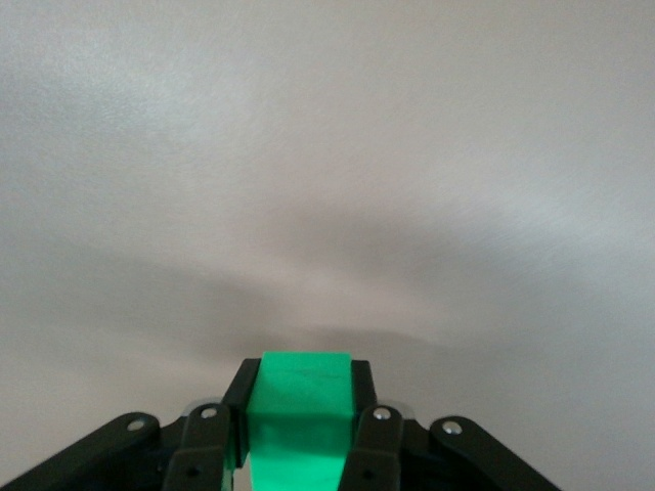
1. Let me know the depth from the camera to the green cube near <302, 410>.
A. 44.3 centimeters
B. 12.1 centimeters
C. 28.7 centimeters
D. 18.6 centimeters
B
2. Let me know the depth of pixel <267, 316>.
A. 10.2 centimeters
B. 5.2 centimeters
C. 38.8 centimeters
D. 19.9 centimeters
D
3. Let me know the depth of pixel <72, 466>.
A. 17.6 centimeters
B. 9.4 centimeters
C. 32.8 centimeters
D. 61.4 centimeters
B
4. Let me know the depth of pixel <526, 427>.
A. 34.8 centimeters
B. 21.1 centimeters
B
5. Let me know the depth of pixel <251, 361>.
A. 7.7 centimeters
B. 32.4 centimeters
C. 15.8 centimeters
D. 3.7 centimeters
C
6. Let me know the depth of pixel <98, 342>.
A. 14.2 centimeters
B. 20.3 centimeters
B
